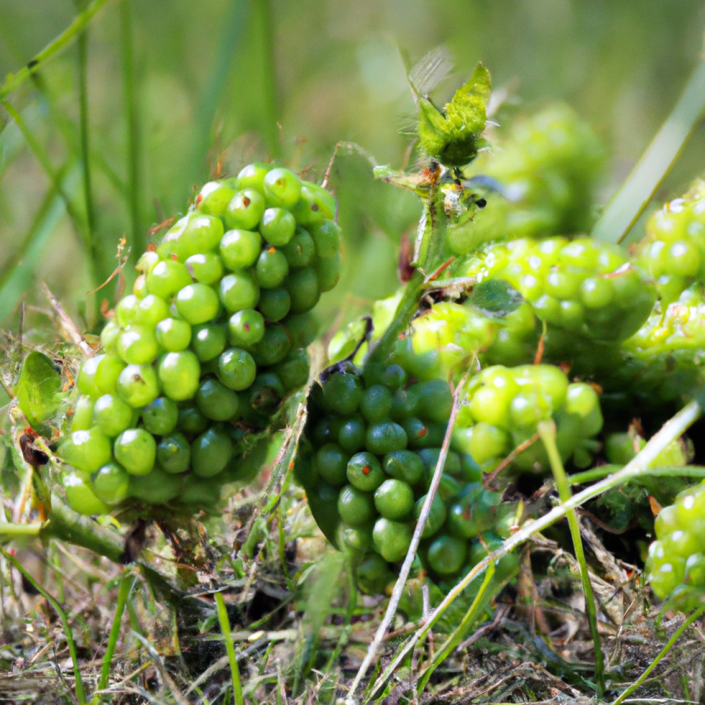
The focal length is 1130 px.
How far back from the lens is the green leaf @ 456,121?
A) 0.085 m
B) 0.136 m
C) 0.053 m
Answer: A
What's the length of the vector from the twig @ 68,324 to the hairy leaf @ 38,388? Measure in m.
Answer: 0.009 m
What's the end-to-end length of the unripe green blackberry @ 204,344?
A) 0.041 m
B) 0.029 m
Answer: B
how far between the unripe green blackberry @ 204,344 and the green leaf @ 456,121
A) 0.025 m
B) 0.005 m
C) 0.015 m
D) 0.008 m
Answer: A
